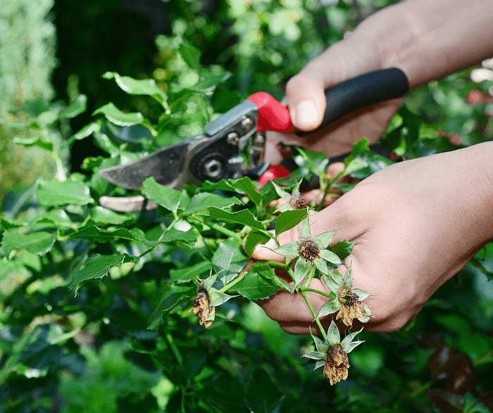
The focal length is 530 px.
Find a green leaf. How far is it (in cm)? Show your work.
Location: (103, 234)
Opposite edges: (70, 233), (141, 239)
Span in the image = √((141 - 70)² + (239 - 233)²) = 71 px
True span ≈ 3.4 cm
Depth = focal length · true span / span in the image = 530 · 3.4 / 71 = 25.4 cm
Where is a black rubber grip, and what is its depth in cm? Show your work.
Location: (363, 93)
Opposite edges: (296, 134), (405, 74)
Span in the image = √((405 - 296)² + (134 - 74)²) = 124 px
True span ≈ 8.8 cm
Depth = focal length · true span / span in the image = 530 · 8.8 / 124 = 37.6 cm
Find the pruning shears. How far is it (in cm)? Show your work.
Location: (241, 139)
Opposite edges: (99, 200), (406, 76)
Span in the image = √((406 - 99)² + (200 - 76)²) = 331 px
True span ≈ 21.9 cm
Depth = focal length · true span / span in the image = 530 · 21.9 / 331 = 35.1 cm
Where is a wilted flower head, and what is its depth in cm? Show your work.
Location: (309, 251)
Opposite edges: (294, 265), (337, 230)
Span in the image = √((337 - 294)² + (265 - 230)²) = 55 px
True span ≈ 2.6 cm
Depth = focal length · true span / span in the image = 530 · 2.6 / 55 = 25.1 cm
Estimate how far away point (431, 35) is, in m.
0.446
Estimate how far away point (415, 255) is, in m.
0.281
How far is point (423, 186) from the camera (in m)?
0.287
